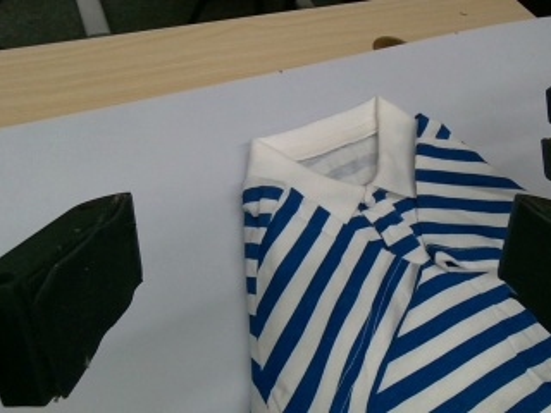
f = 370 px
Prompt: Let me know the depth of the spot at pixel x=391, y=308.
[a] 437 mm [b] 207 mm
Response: b

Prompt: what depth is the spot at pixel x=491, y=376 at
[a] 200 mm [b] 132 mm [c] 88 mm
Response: a

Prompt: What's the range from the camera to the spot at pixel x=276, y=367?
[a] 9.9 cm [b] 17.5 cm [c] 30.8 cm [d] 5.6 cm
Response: b

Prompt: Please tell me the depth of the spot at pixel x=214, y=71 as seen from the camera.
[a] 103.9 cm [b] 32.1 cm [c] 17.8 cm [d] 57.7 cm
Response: b

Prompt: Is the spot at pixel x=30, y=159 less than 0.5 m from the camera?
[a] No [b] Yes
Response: b

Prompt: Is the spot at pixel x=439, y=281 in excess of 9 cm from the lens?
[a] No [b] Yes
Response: b

